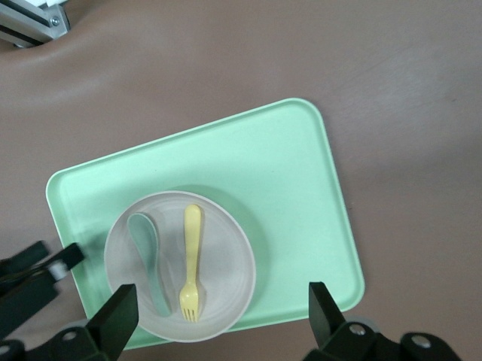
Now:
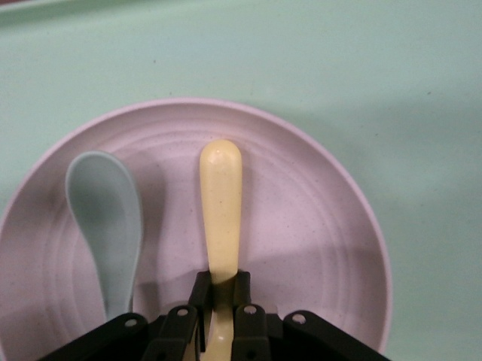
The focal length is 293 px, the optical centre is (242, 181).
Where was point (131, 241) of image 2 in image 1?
[154, 245]
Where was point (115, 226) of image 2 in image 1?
[147, 240]
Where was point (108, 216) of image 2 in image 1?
[144, 236]
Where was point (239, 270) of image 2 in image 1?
[200, 254]
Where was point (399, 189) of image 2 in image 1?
[264, 215]
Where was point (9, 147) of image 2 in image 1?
[103, 210]
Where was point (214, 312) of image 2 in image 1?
[187, 271]
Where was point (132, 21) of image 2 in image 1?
[145, 155]
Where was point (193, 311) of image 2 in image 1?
on the gripper
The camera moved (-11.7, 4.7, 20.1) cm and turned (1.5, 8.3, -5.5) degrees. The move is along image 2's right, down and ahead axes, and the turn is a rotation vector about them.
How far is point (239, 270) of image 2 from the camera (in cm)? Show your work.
In image 1: (200, 254)
Lens distortion: small
With the camera's turn undone = (200, 254) rotated by (-1.5, -8.3, 5.5) degrees = (147, 258)
Shift in x = 147 - 239 = -92 px
Pixels from centre = 147 - 242 = -95 px
Depth = (focal length · move right - pixels from centre · move ahead) / shift = (293 · (-11.7) - (-95) · 20.1) / (-92) = (-3428.1 - (-1909.5)) / (-92) = -1518.6 / (-92) = 16.5 cm
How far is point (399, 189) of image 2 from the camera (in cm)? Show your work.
In image 1: (264, 215)
Lens distortion: small
With the camera's turn undone = (264, 215) rotated by (-1.5, -8.3, 5.5) degrees = (218, 223)
Shift in x = 218 - 399 = -181 px
Pixels from centre = 218 - 242 = -24 px
Depth = (focal length · move right - pixels from centre · move ahead) / shift = (293 · (-11.7) - (-24) · 20.1) / (-181) = (-3428.1 - (-482.4)) / (-181) = -2945.7 / (-181) = 16.3 cm
